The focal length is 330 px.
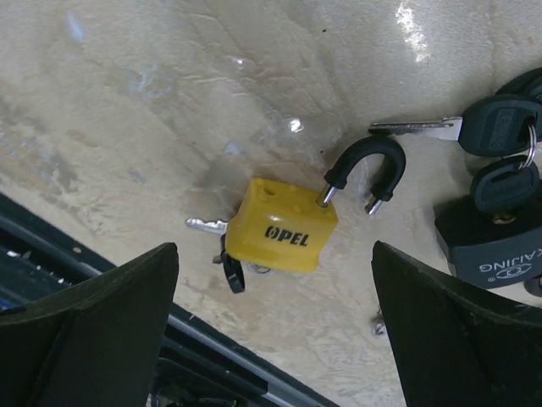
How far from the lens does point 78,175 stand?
171 mm

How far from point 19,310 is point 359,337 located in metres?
0.247

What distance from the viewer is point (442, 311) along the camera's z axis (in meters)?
0.085

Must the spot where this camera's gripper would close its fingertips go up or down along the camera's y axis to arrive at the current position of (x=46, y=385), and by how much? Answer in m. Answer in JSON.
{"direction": "down", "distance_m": 0.017}

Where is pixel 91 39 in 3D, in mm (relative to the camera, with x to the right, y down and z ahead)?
(-71, -65, 127)

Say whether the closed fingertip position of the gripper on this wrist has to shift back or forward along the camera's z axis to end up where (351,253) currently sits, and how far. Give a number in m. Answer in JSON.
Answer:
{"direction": "forward", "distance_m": 0.053}

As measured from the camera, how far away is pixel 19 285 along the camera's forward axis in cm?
23.1

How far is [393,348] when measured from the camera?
0.395 ft

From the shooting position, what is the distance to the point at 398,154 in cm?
14.7

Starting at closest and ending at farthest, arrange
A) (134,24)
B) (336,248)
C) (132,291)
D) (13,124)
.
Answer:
(132,291), (134,24), (13,124), (336,248)

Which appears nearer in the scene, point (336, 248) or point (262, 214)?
point (262, 214)

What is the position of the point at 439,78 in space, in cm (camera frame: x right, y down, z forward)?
(6.5, -5.2, 13.2)

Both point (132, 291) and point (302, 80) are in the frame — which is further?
point (302, 80)

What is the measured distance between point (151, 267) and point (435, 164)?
13.4 centimetres

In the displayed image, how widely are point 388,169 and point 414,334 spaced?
3.20 inches

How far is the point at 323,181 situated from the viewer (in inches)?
6.59

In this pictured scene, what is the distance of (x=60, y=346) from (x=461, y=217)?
0.547 feet

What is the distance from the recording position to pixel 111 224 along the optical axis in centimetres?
19.4

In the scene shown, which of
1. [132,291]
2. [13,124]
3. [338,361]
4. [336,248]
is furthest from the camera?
[338,361]

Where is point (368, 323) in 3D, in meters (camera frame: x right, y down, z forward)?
(0.070, 0.088, 0.255)

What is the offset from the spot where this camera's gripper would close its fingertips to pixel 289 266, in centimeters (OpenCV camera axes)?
(0.7, 1.1, 1.6)

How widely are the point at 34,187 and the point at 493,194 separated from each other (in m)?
0.228

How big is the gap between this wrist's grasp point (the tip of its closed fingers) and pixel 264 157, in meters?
0.044

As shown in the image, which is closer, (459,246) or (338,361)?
(459,246)

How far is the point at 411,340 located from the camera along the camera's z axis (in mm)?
105

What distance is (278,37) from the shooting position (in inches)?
4.88

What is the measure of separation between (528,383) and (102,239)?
0.209m
